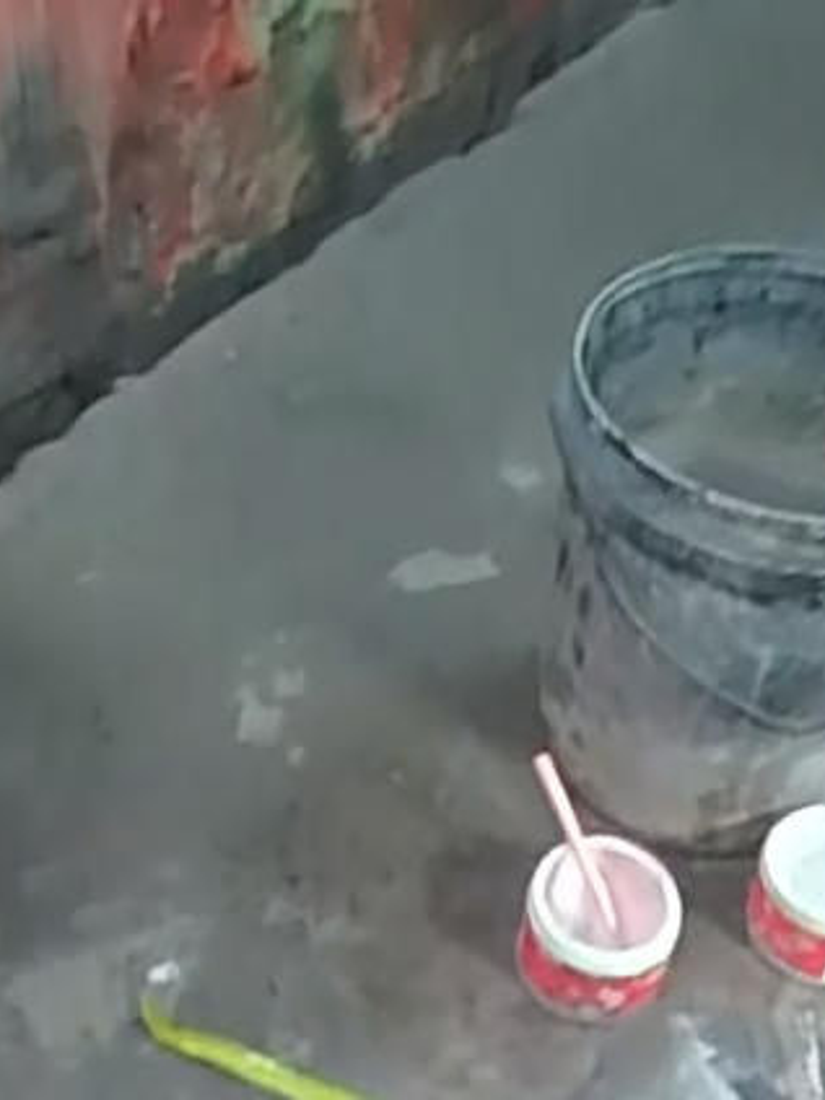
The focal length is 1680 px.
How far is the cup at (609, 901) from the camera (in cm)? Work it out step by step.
Edges: (552, 758), (532, 995)
Real span ≈ 17.2 cm
Span in pixels = √((552 - 532)² + (995 - 758)²) = 238 px
Distance = focal length · real span / span in pixels = 1680 · 17.2 / 238 = 121.4 cm
